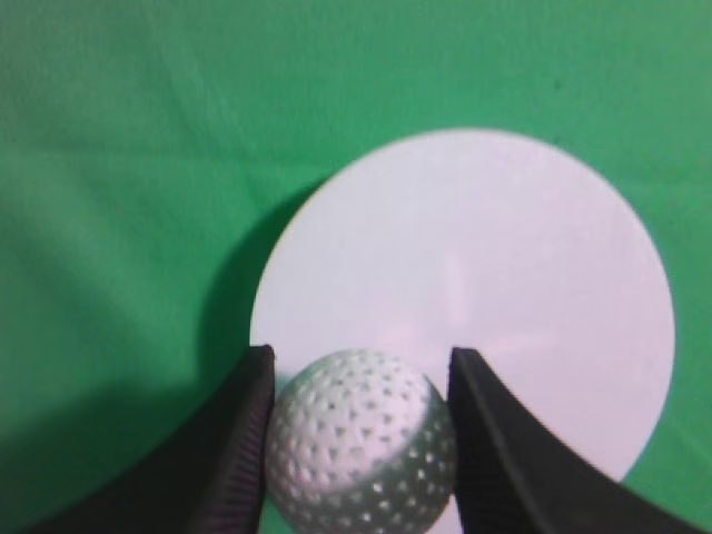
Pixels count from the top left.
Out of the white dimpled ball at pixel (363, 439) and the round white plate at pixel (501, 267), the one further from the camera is the round white plate.
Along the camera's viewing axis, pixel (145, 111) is 6.9 in out.
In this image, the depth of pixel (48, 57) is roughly 7.0 in.
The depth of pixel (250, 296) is 6.9 in.
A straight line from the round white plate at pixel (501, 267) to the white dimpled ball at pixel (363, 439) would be 3.1 in long.
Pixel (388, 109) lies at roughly 6.5 in from the camera.
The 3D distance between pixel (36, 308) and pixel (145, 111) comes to 3.0 in.
